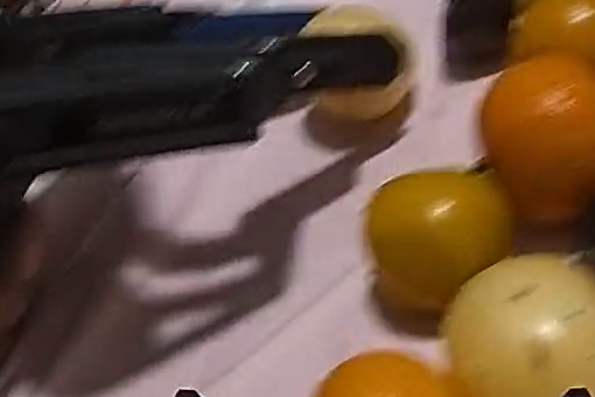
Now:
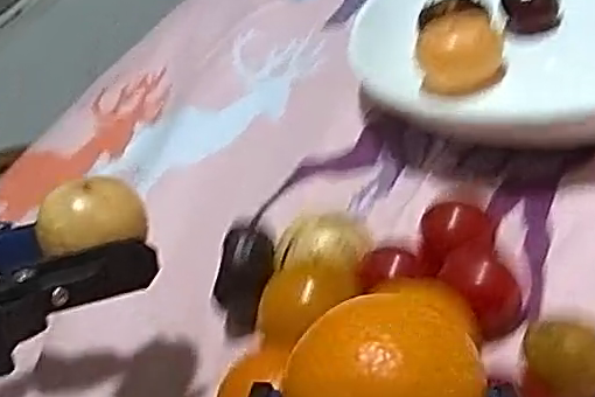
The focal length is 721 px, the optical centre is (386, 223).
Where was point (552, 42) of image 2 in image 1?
out of view
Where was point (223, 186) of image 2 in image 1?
out of view
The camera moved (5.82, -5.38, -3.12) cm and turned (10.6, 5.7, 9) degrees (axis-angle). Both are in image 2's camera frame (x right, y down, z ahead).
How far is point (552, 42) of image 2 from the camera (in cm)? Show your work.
Same point in image 1: out of view, so can't triangulate
Estimated depth ~ 36.5 cm
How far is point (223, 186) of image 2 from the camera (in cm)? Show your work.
Same point in image 1: out of view, so can't triangulate
Estimated depth ~ 39.3 cm
